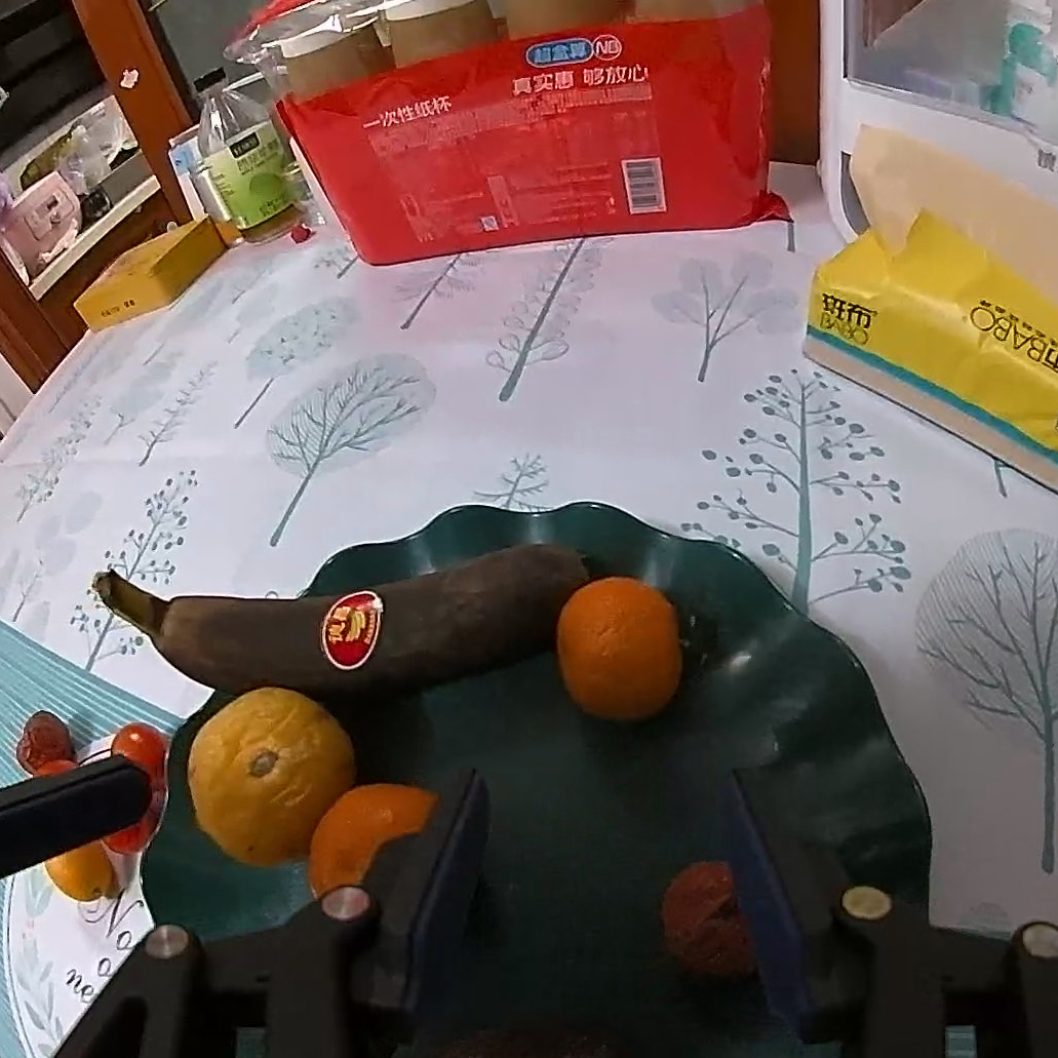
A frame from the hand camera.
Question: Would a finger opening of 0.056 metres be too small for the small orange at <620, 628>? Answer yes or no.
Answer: No

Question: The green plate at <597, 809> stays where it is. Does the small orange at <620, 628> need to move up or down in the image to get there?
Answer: down

